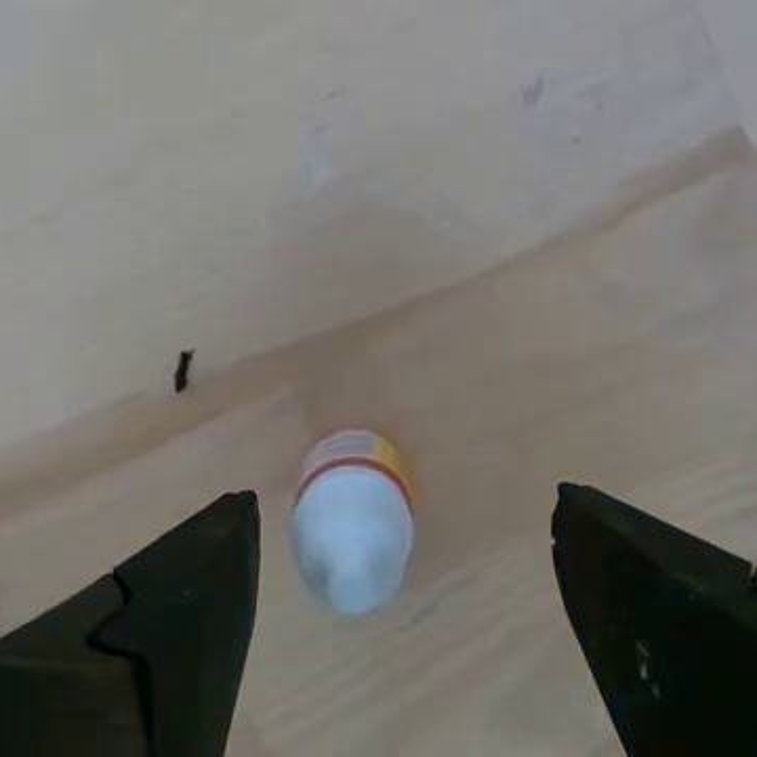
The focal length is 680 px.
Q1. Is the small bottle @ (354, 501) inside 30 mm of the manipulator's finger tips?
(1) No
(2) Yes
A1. 2

